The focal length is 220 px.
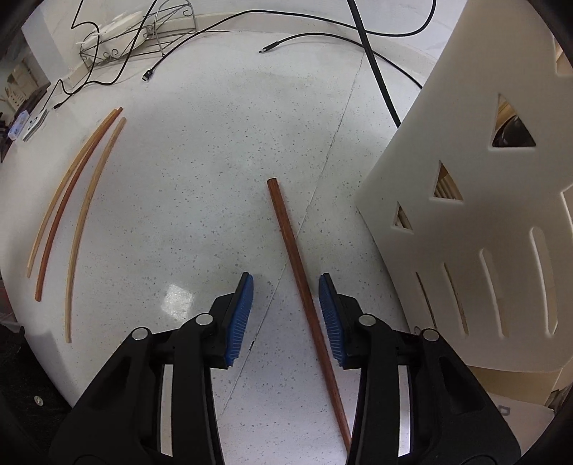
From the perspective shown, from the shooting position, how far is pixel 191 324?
2.87 inches

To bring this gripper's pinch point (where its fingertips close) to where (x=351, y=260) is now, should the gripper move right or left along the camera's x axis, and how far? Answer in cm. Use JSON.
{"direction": "right", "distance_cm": 4.1}

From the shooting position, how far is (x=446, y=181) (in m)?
0.064

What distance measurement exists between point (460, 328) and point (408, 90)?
258 millimetres

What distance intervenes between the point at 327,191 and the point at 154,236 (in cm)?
12.6

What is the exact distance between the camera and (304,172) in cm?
15.3

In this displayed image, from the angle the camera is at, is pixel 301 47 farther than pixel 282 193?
Yes

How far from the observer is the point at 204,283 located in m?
0.128

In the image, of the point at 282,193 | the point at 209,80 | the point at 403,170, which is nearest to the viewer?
the point at 403,170

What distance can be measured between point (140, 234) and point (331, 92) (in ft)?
0.693

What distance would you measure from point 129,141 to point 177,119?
0.183 feet

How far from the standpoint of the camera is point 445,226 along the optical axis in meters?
0.070

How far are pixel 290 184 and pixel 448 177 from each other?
0.105 meters

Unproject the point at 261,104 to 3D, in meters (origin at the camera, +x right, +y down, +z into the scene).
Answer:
(-0.021, -0.111, 0.178)

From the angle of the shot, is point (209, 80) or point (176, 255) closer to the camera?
point (176, 255)

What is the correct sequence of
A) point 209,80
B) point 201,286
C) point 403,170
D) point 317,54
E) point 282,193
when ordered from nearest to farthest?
point 403,170 → point 201,286 → point 282,193 → point 209,80 → point 317,54

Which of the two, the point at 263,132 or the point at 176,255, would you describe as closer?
the point at 176,255

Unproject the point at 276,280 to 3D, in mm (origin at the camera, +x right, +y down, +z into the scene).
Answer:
(-5, 33, 129)

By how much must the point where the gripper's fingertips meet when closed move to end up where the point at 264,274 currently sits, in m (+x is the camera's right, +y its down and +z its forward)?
(-0.013, -0.007, 0.001)

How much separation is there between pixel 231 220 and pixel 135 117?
0.177m

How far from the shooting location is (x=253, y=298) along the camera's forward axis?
125 mm

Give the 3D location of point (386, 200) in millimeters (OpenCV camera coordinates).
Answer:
(54, -13, 106)

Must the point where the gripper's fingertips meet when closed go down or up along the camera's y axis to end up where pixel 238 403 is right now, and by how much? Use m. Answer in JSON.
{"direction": "down", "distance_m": 0.076}

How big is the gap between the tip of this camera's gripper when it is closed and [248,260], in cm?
2.8

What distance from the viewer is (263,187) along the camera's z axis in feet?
0.489

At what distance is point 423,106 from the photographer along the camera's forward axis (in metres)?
0.060

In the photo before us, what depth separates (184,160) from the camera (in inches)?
6.17
